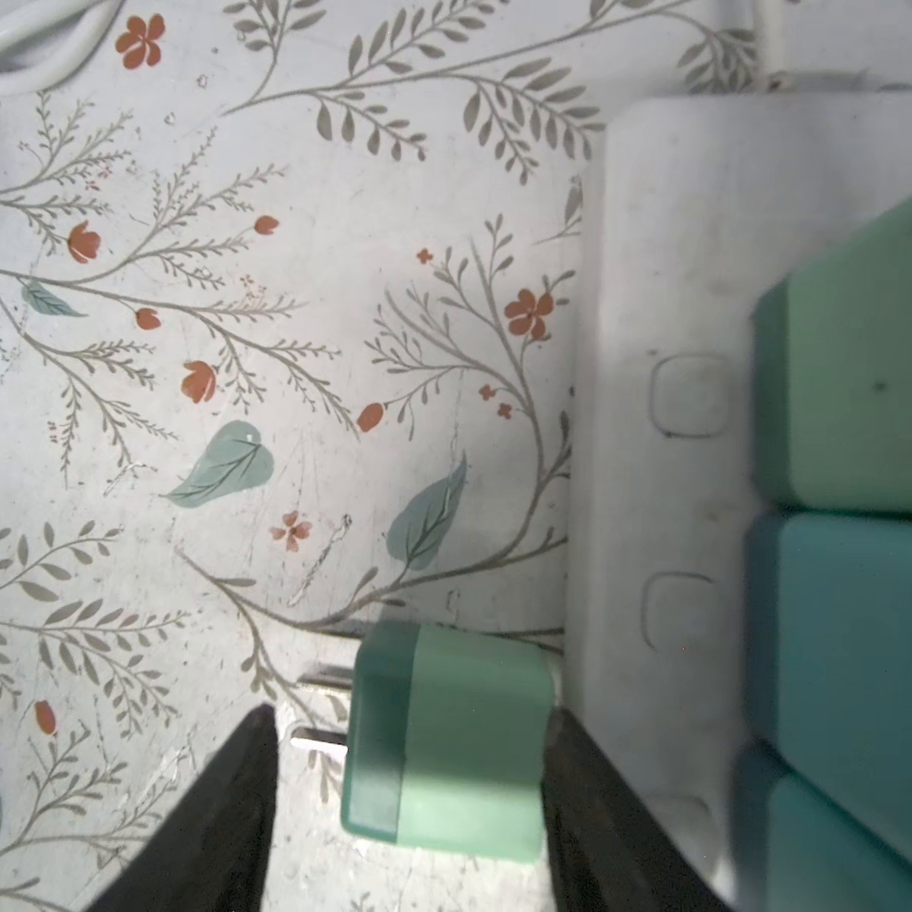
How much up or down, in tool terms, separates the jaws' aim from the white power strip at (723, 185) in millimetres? Just 85 mm up.
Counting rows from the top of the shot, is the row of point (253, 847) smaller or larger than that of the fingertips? The row number is larger for point (253, 847).
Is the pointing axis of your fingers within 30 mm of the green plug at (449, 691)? Yep
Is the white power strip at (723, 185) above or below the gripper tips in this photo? In the photo, the white power strip at (723, 185) is above the gripper tips.
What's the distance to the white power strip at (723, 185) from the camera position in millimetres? Looks like 107 mm.
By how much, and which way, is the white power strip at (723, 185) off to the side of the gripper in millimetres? About 67 mm to the right.
